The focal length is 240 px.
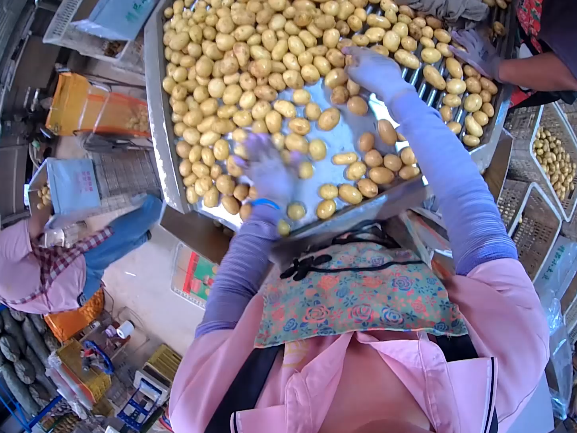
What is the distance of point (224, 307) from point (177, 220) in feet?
1.966

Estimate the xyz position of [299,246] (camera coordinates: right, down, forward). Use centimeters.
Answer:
(2.4, 6.8, 54.6)

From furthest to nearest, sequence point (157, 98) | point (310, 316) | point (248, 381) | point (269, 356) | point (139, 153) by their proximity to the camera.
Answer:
point (139, 153), point (157, 98), point (310, 316), point (269, 356), point (248, 381)

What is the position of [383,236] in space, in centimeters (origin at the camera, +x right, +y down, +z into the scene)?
(19.0, 4.1, 46.2)

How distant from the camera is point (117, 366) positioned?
1.944 m

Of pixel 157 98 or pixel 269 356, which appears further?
pixel 157 98

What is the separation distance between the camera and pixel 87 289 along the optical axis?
0.798 metres

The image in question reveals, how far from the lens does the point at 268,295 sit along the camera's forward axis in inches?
12.43

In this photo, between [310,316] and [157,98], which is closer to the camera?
[310,316]

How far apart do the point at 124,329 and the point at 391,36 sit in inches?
108.50

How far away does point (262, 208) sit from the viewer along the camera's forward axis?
1.546ft

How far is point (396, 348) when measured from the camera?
17.7 cm

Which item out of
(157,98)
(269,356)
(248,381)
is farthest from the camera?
(157,98)

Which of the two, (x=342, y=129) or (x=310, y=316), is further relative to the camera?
(x=342, y=129)

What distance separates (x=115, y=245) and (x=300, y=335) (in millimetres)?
1310

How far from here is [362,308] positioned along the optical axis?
22.3cm

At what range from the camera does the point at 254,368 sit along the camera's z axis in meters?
0.207

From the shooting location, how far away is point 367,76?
1.139 feet

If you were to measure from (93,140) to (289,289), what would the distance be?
1.075m

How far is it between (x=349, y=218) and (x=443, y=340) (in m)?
0.357

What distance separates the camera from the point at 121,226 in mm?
1143

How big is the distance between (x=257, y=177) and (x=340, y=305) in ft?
1.131

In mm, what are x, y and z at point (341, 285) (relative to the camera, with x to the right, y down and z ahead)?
(61, 80, 272)
